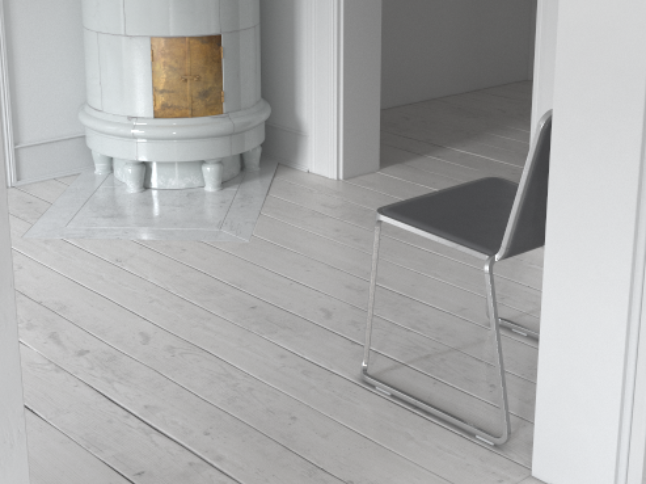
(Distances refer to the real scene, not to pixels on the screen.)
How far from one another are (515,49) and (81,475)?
4.61 m

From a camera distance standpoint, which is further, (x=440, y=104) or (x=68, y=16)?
(x=440, y=104)

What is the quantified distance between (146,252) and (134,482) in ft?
4.83

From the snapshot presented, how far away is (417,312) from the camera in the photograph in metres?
3.48

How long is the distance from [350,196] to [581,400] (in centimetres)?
224

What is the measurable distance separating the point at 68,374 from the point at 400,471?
3.22 feet

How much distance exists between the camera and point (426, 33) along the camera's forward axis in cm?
609

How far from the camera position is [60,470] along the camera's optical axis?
8.69 ft

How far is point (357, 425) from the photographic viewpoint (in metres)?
2.83

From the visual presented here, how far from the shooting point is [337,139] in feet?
15.6

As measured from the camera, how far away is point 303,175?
4862 mm

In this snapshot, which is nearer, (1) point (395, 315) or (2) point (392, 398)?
(2) point (392, 398)

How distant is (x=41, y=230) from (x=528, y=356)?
1898mm

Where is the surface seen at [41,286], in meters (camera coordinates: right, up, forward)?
(-0.88, -0.14, 3.69)

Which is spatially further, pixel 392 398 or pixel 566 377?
pixel 392 398

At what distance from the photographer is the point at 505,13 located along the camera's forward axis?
648 centimetres

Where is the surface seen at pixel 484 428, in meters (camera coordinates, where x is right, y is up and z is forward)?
(0.39, -0.45, 2.82)

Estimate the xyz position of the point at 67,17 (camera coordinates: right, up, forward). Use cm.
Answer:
(-103, 90, 469)

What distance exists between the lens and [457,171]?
492 cm

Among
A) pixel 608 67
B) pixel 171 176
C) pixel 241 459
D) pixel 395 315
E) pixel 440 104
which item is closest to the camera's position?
pixel 608 67

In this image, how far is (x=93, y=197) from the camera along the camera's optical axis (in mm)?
4559

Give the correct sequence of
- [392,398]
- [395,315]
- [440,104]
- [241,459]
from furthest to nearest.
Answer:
[440,104] > [395,315] > [392,398] > [241,459]

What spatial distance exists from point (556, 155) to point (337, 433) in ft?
2.92
